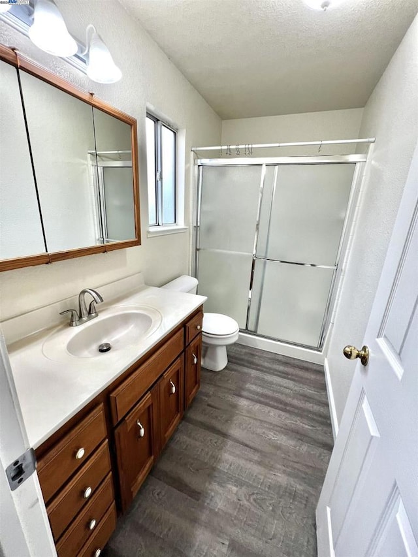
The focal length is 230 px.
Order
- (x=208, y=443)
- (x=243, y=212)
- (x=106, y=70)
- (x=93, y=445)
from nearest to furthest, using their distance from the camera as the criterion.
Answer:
(x=93, y=445), (x=106, y=70), (x=208, y=443), (x=243, y=212)

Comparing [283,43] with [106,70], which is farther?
[283,43]

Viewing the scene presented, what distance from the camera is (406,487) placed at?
469mm

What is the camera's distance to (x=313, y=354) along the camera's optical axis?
2232mm

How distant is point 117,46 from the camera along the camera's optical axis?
124 centimetres

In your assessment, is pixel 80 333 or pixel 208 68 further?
pixel 208 68

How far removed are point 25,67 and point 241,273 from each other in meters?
2.03

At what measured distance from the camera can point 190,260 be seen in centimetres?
248

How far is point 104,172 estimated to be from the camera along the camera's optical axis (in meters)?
1.24

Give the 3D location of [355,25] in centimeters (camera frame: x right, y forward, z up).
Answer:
(82, 128, 142)

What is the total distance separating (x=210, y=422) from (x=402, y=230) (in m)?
1.55

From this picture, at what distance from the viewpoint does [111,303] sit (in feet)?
4.53

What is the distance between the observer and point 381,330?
2.33ft

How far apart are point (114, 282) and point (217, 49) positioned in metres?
1.67

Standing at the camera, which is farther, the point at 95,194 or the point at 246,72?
the point at 246,72

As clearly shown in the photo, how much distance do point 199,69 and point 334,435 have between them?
2772mm

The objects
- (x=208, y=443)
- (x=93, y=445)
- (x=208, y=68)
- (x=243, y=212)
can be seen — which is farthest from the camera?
(x=243, y=212)

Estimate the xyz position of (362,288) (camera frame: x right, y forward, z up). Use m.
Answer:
(0.93, 1.38, -0.06)

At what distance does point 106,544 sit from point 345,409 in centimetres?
119

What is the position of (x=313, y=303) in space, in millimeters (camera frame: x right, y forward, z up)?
(1005, 2191, -238)

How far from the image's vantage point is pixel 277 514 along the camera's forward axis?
111 centimetres

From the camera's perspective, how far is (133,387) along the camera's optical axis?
0.94 metres

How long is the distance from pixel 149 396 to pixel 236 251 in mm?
1666
